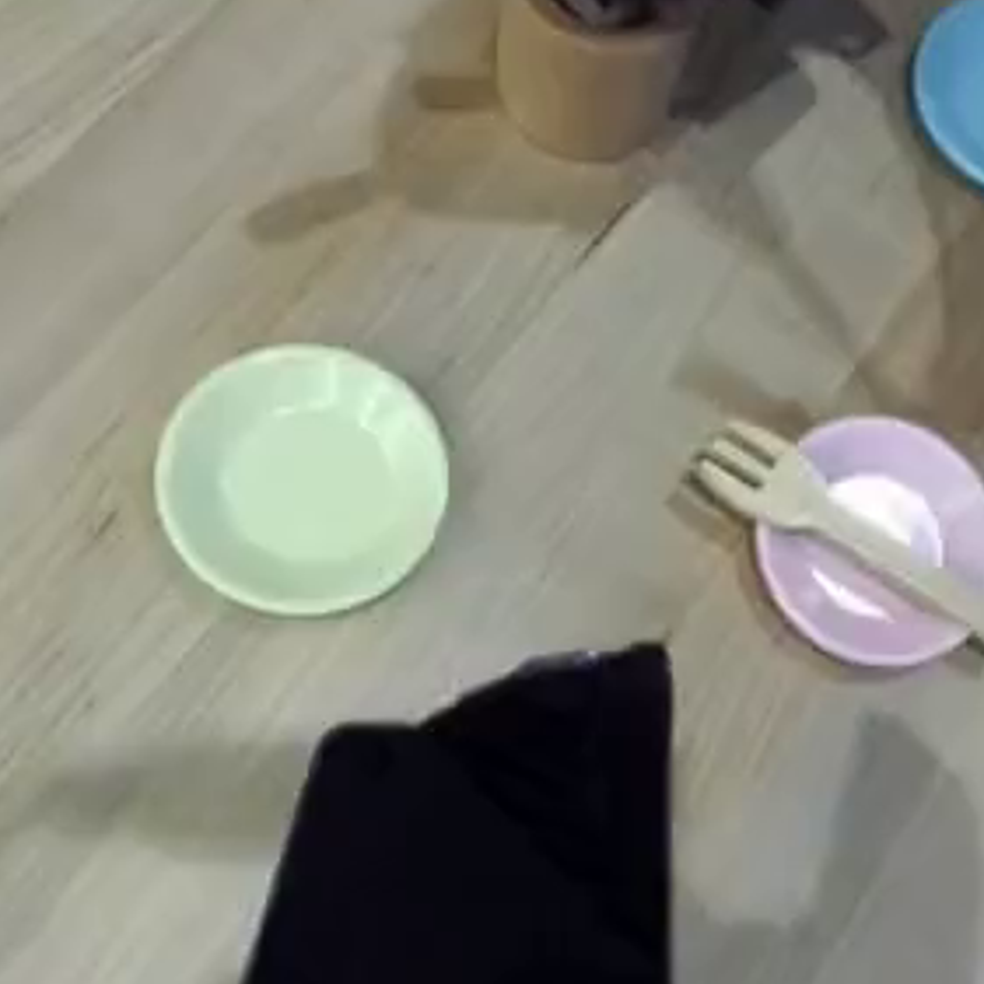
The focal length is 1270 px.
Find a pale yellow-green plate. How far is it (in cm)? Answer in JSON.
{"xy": [302, 453], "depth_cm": 36.6}
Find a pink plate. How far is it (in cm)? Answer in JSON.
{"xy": [901, 477], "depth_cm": 40.1}
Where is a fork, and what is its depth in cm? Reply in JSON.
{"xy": [761, 477], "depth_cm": 38.0}
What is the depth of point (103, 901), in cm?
33.4
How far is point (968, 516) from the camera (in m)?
0.399
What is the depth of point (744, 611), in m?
0.388
